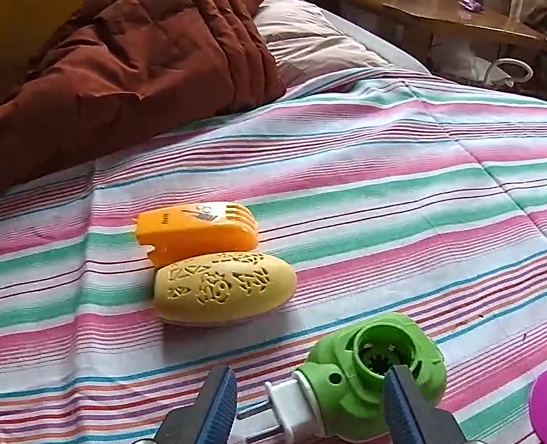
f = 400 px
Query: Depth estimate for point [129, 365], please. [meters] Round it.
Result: About 0.18 meters.
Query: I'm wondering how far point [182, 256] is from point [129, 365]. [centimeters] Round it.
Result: Around 7 centimeters, point to point.
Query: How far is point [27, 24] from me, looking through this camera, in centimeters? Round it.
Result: Its depth is about 61 centimeters.
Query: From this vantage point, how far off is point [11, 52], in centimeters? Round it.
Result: The depth is 63 centimeters.
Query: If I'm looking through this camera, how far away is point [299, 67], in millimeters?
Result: Approximately 448 millimeters.
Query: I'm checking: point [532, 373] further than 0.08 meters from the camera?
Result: Yes.
